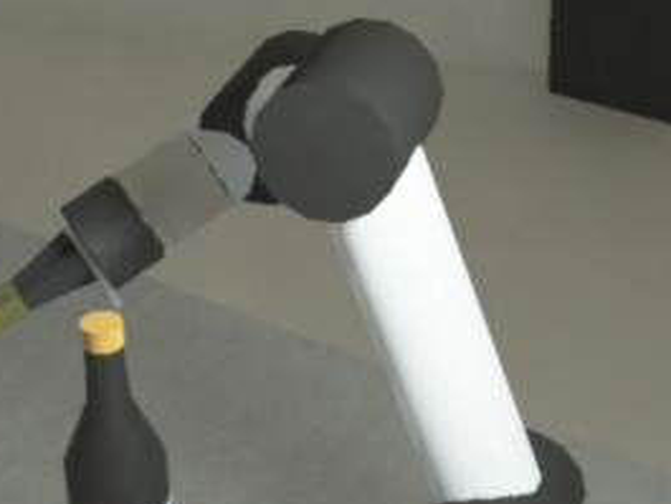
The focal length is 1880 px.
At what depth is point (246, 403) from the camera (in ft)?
5.767

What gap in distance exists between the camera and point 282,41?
4.871 ft

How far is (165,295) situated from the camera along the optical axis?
1.940 m

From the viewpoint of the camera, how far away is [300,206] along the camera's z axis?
1.246 m

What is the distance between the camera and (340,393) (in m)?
1.769

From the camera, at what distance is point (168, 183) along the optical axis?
4.705 feet
